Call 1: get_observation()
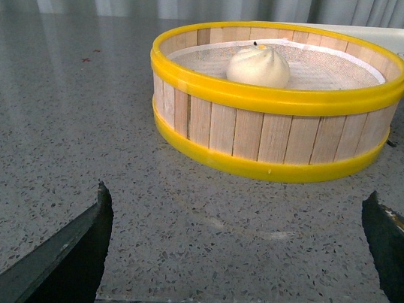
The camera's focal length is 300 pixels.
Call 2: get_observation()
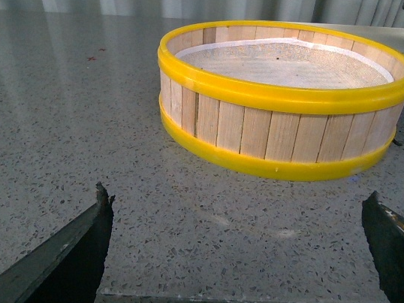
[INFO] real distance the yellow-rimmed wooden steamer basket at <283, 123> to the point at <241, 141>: 3.2 centimetres
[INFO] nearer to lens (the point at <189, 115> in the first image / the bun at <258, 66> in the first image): The point at <189, 115> in the first image
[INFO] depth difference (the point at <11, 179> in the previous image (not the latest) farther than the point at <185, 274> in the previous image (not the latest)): 5.6 centimetres
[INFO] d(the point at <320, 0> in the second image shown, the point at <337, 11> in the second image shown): 4.7 centimetres
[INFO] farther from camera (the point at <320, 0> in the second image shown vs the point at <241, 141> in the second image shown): The point at <320, 0> in the second image shown
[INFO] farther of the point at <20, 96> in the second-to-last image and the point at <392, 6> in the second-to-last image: The point at <392, 6> in the second-to-last image
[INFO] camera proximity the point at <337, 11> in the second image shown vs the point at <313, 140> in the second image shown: The point at <313, 140> in the second image shown
